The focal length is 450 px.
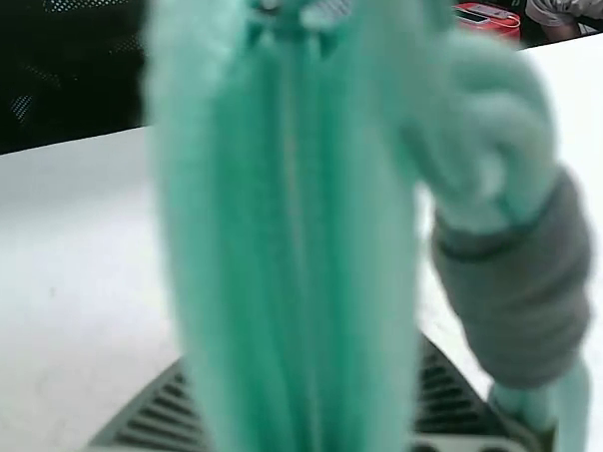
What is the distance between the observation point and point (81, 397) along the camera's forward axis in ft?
0.780

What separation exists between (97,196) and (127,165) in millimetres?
43

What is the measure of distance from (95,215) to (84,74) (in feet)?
0.634

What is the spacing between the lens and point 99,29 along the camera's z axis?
42.8 centimetres

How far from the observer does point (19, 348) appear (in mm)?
261

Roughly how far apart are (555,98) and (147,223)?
414mm

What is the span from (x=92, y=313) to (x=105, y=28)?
29.1cm

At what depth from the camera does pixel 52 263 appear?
30.9 centimetres

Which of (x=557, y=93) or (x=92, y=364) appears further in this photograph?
(x=557, y=93)

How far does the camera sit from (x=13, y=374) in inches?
9.80

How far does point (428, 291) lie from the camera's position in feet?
0.917

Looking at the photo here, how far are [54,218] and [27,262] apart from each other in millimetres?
45

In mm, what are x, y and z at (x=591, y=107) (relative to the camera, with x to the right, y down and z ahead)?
(285, -117, 442)

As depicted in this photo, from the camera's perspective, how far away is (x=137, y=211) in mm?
347

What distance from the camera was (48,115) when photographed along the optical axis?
0.478m

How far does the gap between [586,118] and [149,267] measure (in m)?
0.414

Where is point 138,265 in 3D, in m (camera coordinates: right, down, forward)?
(-0.110, 0.027, 0.306)

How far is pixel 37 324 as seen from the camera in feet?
0.894

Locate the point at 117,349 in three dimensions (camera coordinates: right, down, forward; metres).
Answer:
(-0.105, 0.070, 0.259)
